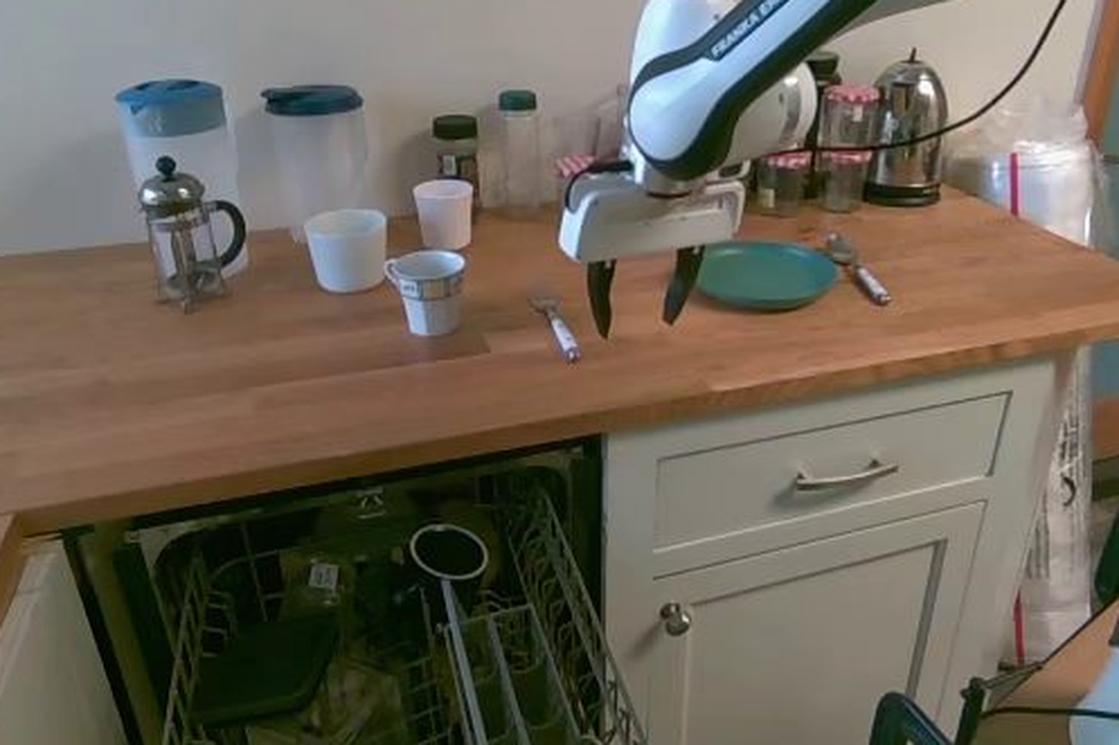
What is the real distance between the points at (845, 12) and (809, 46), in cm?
3.3
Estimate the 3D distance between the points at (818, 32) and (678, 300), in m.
0.398
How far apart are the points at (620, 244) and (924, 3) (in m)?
0.359
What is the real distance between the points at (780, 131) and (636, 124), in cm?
12.6
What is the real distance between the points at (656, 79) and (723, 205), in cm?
25.0
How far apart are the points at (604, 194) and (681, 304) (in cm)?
18.4
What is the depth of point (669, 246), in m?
0.906
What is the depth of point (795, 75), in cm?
74.8
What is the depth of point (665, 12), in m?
0.775
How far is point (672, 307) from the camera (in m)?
0.968
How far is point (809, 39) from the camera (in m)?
0.614
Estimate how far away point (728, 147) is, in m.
0.697
